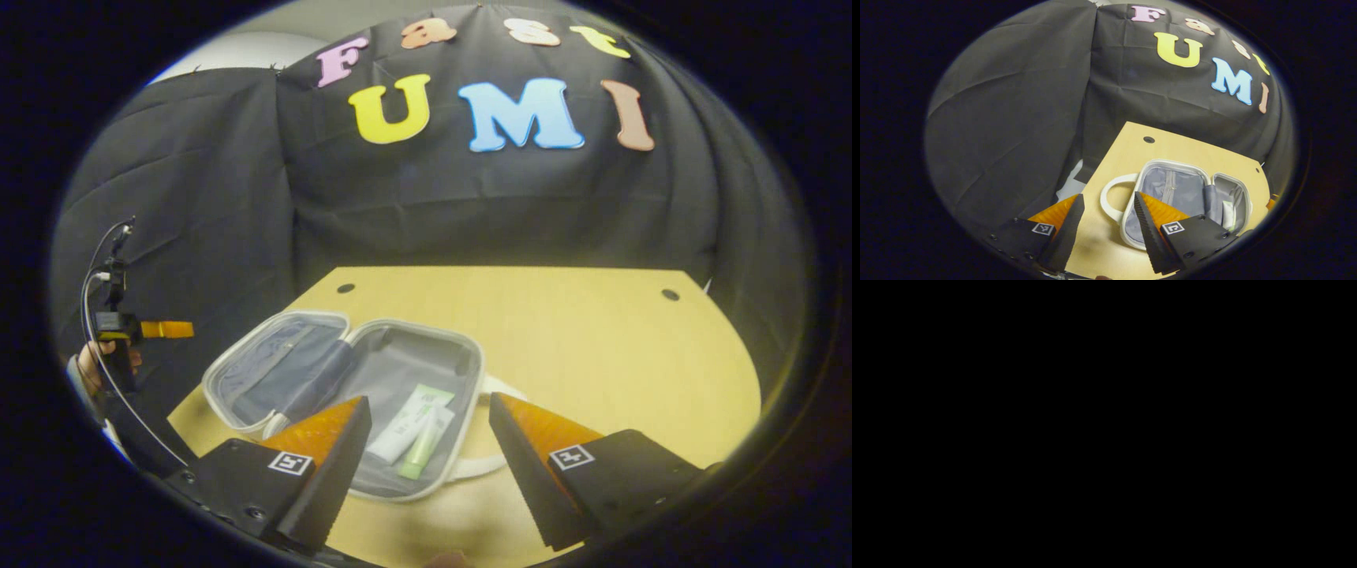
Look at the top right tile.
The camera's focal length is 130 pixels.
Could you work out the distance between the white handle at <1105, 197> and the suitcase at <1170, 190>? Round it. 0.19 meters
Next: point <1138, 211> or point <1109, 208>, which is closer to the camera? point <1138, 211>
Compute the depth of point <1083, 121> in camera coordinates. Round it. 1.20 meters
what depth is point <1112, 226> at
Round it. 0.24 meters
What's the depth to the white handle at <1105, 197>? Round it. 0.28 meters
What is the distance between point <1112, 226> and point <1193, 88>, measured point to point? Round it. 1.03 meters
